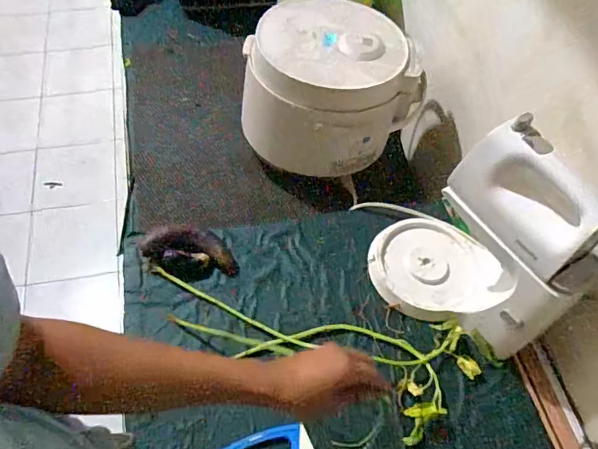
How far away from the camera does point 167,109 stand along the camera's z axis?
103.1 centimetres

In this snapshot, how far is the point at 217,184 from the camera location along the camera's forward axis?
1040 mm

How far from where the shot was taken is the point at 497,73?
0.876m

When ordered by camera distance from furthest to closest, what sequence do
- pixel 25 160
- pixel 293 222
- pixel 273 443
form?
pixel 25 160, pixel 293 222, pixel 273 443

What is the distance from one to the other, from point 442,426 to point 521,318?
0.612 ft

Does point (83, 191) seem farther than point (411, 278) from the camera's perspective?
Yes

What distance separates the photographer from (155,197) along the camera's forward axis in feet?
3.300

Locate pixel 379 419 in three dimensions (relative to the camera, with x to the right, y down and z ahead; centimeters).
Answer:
(11.3, 27.6, 68.7)

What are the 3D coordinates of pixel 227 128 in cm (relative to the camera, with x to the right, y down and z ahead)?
(-15.5, -20.9, 103.3)

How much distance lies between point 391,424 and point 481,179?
36.0 cm

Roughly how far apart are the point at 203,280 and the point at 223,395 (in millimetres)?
308

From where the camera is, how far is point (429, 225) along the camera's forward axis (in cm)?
86.0

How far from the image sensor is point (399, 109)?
34.97 inches

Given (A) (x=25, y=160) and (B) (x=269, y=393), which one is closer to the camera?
(B) (x=269, y=393)

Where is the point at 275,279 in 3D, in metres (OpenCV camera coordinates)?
(-0.039, 0.092, 0.807)

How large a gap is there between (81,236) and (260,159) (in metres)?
1.138

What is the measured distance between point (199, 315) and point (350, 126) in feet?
1.380

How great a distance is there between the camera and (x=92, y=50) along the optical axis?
6.899ft

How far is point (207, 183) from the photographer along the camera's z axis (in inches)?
40.94

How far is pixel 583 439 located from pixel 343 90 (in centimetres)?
63.3

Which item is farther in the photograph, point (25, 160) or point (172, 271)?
point (25, 160)

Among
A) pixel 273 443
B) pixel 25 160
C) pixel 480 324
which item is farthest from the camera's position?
pixel 25 160

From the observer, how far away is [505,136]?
0.604 metres
